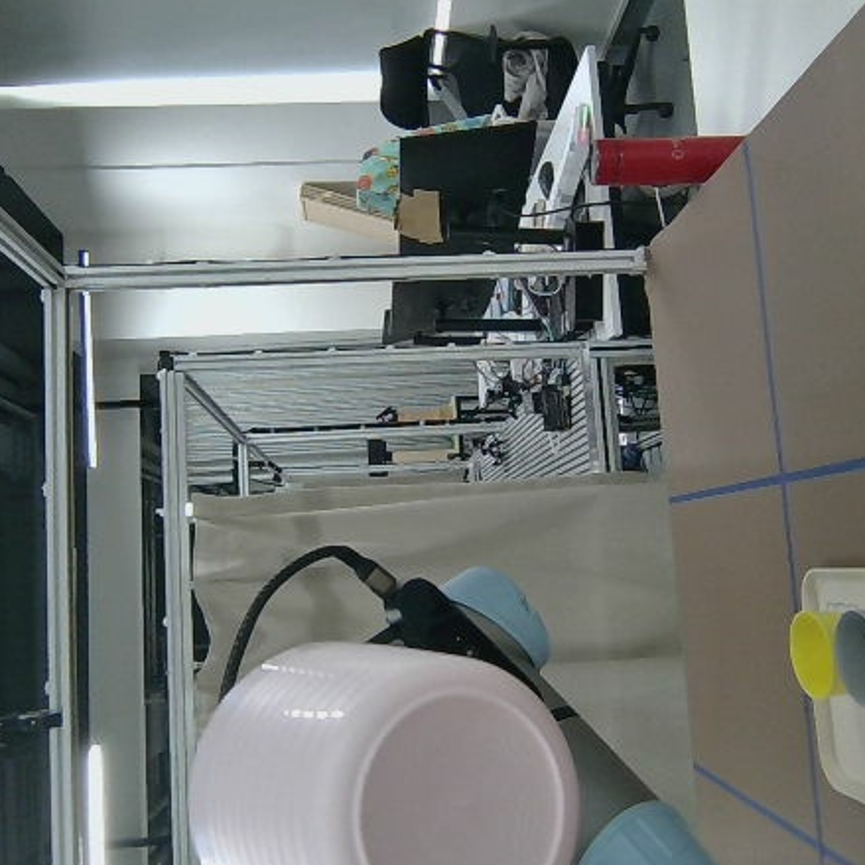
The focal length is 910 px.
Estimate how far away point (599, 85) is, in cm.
214.4
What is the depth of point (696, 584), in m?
1.305
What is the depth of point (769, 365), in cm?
103.5
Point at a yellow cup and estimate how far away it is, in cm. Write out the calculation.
Location: (814, 659)
Edge pixels: (814, 611), (818, 697)
Span in the image = √((818 − 814)² + (697 − 611)²) = 86 px
Actual span ≈ 7.5 cm
Distance = focal length × actual span ÷ span in the image = 910 × 7.5 ÷ 86 = 79.4 cm
